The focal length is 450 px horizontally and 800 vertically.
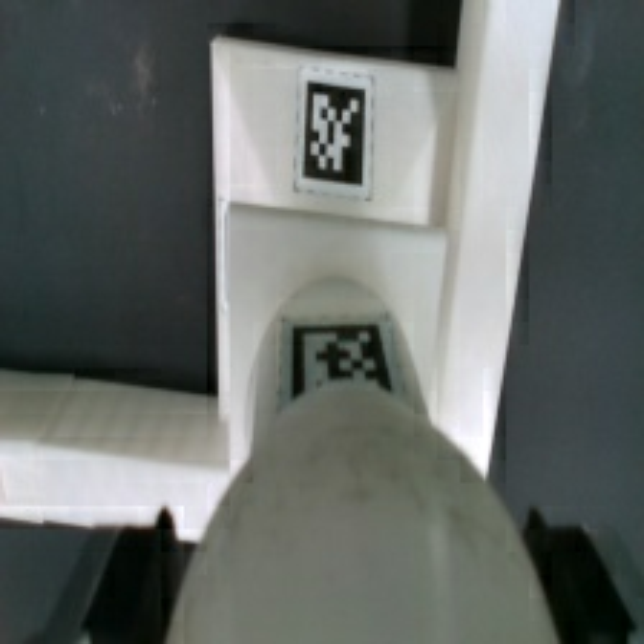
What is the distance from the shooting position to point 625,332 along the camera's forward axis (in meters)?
0.193

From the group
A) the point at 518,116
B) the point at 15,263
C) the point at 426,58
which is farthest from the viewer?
the point at 15,263

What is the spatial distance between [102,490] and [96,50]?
0.094 m

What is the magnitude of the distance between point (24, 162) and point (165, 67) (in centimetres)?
6.2

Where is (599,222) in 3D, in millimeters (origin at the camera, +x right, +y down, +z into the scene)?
(109, -21, 182)

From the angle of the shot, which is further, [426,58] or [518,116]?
[426,58]

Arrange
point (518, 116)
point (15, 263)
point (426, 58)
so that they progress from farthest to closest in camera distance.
point (15, 263), point (426, 58), point (518, 116)

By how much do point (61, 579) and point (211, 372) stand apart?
0.347 feet

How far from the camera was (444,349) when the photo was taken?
0.166 m

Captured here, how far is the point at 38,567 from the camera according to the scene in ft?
0.744

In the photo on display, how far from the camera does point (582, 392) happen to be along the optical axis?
0.200 metres

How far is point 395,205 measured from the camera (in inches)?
6.34

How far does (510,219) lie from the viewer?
152 mm

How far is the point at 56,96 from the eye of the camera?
17.2 cm

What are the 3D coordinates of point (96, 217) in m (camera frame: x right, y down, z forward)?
(-0.092, -0.023, 0.183)

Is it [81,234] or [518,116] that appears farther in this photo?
[81,234]

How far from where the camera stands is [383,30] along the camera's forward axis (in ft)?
0.542

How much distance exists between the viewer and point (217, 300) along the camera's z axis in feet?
0.615

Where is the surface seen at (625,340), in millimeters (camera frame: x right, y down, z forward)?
(127, 6, 194)

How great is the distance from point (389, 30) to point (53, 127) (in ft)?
0.424

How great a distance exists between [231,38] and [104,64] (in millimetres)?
49

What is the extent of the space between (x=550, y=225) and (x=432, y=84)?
0.062 metres

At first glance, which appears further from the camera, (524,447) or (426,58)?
(524,447)
